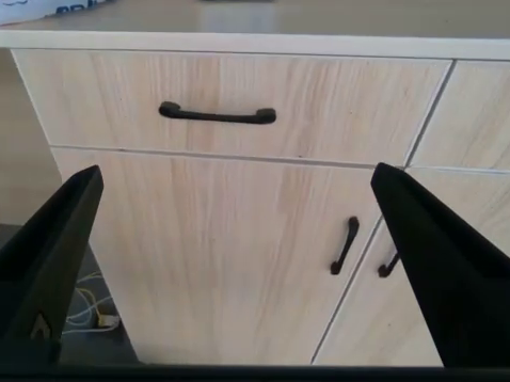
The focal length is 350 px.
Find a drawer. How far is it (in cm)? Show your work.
Position in the image: (349, 104)
Edges: (32, 99), (426, 112)
Size in pixels = sqrt((426 - 32)^2 + (112 - 99)^2) = 394 px
Actual size: about 44.7 cm
Distance = focal length * actual size / size in pixels = 350 * 44.7 / 394 = 39.7 cm
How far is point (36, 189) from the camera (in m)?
1.208
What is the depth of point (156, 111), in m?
0.403
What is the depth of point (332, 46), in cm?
33.1
